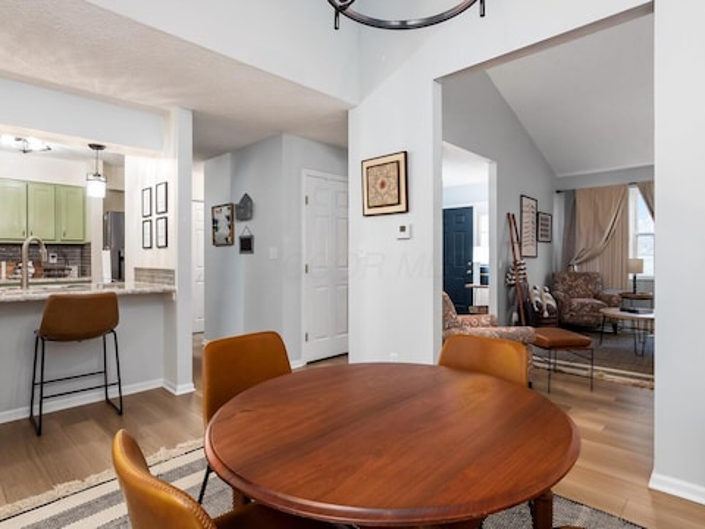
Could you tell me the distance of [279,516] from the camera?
43.6 inches

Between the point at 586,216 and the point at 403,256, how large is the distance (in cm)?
477

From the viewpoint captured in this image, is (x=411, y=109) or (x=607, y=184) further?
(x=607, y=184)

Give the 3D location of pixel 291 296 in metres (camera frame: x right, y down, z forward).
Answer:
(-0.61, 0.32, 4.20)

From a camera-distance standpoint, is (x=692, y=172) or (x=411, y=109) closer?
(x=692, y=172)

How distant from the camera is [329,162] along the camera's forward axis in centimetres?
461

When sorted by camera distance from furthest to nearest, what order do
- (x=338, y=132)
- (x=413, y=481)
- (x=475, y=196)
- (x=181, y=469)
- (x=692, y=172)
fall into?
1. (x=475, y=196)
2. (x=338, y=132)
3. (x=181, y=469)
4. (x=692, y=172)
5. (x=413, y=481)

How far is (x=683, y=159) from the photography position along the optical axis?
177 centimetres

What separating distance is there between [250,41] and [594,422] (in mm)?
3374

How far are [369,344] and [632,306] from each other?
15.6 ft

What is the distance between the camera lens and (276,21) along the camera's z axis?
9.21 ft

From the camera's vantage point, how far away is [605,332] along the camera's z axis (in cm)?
572

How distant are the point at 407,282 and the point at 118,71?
238 centimetres

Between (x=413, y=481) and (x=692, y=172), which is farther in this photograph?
(x=692, y=172)

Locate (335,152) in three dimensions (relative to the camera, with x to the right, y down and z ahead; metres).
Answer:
(-0.18, -1.28, 4.68)

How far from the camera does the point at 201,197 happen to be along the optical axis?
6.11 metres

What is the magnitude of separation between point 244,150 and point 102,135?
1.62 metres

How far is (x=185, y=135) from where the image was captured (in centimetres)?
346

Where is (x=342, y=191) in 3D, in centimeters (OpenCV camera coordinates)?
(-10, -84, 470)

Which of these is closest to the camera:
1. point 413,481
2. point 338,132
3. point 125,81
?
point 413,481

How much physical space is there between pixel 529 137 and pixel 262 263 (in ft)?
13.7

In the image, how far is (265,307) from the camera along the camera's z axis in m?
4.39

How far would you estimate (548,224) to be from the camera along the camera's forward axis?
6.34m
